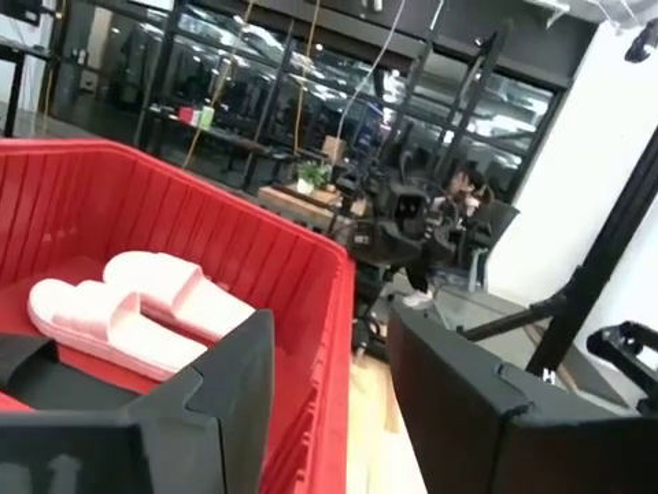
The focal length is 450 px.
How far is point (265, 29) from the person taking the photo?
522.1cm

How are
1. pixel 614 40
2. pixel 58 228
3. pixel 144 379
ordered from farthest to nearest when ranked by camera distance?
pixel 614 40 > pixel 58 228 > pixel 144 379

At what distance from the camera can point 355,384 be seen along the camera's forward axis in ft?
2.417

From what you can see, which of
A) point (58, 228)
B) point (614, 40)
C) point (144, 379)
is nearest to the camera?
point (144, 379)

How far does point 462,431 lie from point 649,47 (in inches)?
244.55

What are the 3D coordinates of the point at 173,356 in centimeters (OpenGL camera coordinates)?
(-19.7, -13.8, -54.6)

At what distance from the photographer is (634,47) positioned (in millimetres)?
4948

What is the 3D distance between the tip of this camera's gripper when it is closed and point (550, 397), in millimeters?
54

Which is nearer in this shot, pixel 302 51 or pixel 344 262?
pixel 344 262

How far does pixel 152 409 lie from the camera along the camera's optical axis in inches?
2.31

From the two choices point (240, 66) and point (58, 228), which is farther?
point (240, 66)

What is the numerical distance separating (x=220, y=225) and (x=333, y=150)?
342.6cm

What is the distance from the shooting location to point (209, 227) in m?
0.712

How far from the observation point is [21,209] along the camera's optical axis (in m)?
0.531

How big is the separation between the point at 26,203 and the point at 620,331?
1.107 meters

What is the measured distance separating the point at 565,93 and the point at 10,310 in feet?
19.418

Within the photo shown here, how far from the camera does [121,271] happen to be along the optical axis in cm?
64.2

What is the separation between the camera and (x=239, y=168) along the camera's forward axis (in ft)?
17.110

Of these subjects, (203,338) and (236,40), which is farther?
(236,40)

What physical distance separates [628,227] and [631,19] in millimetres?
5557

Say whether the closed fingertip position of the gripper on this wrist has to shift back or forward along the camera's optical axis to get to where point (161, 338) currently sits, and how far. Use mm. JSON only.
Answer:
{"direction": "forward", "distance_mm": 459}

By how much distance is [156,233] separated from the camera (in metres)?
0.722

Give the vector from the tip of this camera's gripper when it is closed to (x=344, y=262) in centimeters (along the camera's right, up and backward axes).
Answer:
(1.9, -0.2, -52.7)

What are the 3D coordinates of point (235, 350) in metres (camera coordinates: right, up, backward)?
(-0.017, -0.019, -0.078)

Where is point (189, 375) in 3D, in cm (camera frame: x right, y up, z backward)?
(-2.2, -2.0, -6.9)

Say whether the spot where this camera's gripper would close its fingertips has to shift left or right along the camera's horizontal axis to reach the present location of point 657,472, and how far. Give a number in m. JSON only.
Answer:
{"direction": "right", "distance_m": 0.026}

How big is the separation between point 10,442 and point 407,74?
5665 mm
